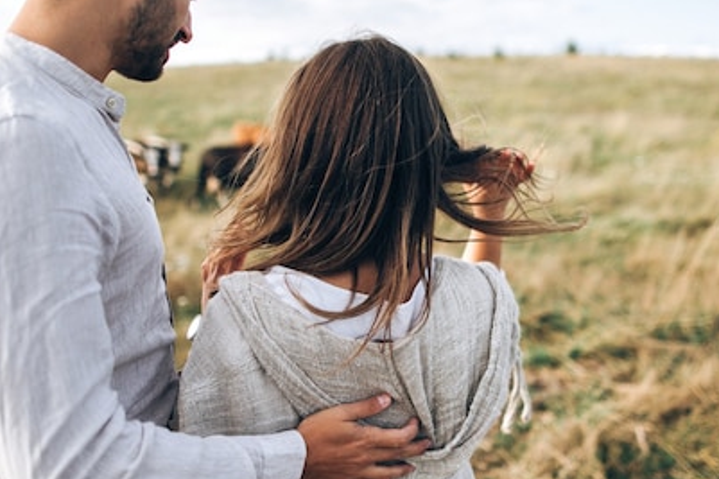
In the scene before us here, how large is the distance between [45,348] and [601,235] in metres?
6.83

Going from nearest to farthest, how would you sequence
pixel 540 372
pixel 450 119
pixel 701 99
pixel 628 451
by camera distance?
pixel 450 119 → pixel 628 451 → pixel 540 372 → pixel 701 99

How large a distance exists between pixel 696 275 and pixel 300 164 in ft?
16.5

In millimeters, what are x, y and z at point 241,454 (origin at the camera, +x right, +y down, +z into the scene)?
(-195, 358, 1112)

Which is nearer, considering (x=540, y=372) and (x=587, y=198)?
(x=540, y=372)

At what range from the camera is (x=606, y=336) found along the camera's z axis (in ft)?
15.2

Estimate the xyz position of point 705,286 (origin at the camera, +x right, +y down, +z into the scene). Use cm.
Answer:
(280, 37, 517)

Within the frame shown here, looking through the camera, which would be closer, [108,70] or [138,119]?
[108,70]

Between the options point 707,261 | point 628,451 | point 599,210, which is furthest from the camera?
point 599,210

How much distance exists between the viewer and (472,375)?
140 centimetres

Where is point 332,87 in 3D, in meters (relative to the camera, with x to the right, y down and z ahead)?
(-0.05, -0.32, 1.43)

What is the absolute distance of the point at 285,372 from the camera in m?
1.28

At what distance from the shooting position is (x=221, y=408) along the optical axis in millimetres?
1277

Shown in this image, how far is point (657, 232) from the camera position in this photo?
6.88 m

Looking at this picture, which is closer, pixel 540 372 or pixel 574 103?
pixel 540 372

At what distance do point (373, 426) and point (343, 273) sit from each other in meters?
0.32

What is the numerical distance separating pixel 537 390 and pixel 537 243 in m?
2.95

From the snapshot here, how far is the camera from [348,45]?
4.81ft

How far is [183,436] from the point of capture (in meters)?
1.08

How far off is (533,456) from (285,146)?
263cm

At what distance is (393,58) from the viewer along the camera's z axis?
143 cm

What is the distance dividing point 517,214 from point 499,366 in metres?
0.59

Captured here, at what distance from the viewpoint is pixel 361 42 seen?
57.7 inches
